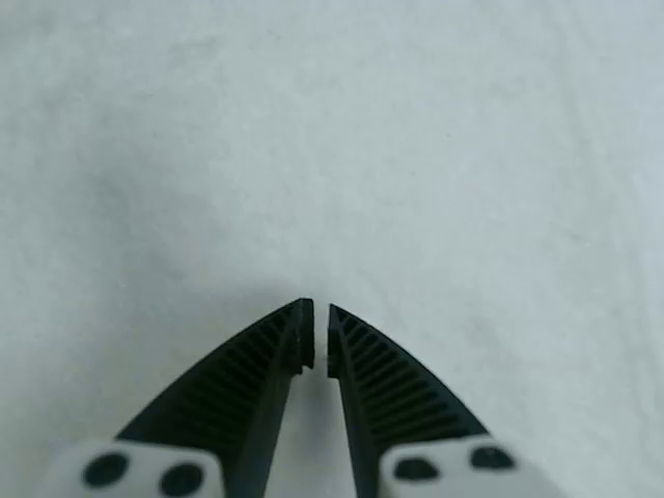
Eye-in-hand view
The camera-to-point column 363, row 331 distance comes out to 0.12m.
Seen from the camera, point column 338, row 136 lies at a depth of 0.17m.
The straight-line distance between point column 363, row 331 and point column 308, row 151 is 0.08m.
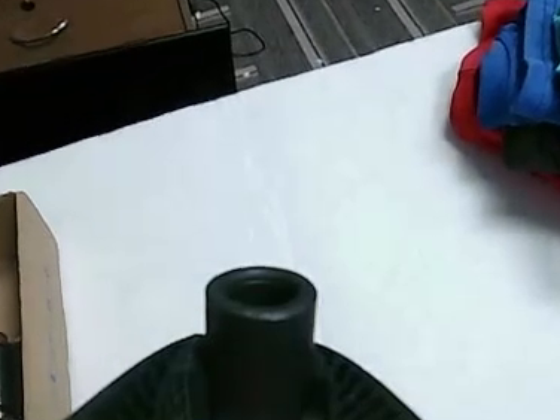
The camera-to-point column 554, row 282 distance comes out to 0.35m.
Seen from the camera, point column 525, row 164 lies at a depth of 0.37m.
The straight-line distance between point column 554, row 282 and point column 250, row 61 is 1.27m.
